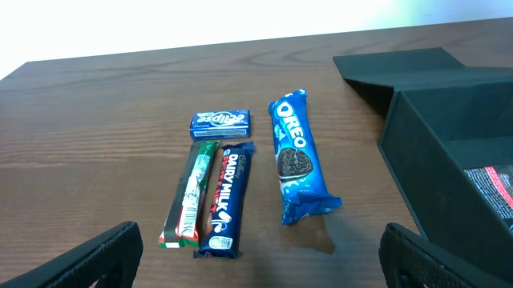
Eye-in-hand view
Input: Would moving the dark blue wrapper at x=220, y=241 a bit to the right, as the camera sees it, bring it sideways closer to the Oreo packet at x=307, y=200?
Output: Yes.
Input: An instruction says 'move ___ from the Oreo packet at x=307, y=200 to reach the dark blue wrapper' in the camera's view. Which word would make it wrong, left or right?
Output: Right.
